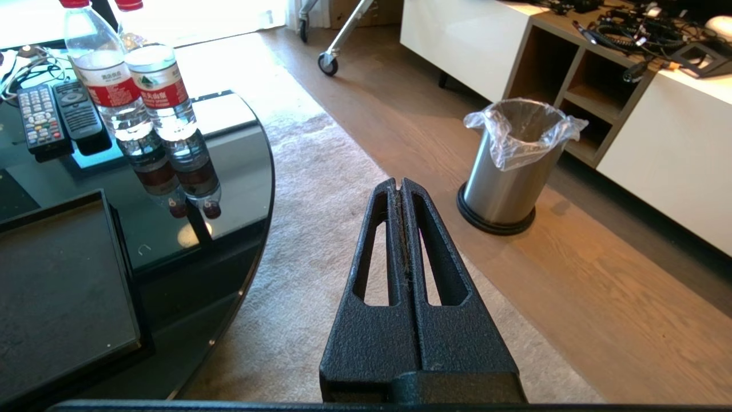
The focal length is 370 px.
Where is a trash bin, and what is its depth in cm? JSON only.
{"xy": [527, 127], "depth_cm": 99.5}
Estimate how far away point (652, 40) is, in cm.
91.1
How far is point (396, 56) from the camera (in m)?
1.789
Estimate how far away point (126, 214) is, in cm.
48.8
